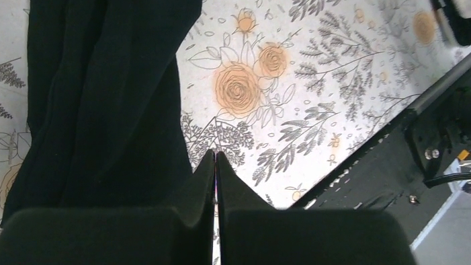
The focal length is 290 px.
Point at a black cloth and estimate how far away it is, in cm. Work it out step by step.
Position in the image: (115, 4)
Opposite edges: (29, 86), (179, 95)
Size in pixels = √((179 − 29)² + (95 − 86)²) = 150 px
Real size ≈ 8.6 cm
Distance = focal length × real size ÷ size in pixels = 290 × 8.6 ÷ 150 = 16.6 cm
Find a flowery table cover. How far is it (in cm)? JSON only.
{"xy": [313, 51], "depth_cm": 26.0}
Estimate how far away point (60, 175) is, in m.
0.141
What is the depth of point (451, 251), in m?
0.337
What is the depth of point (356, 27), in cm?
28.4
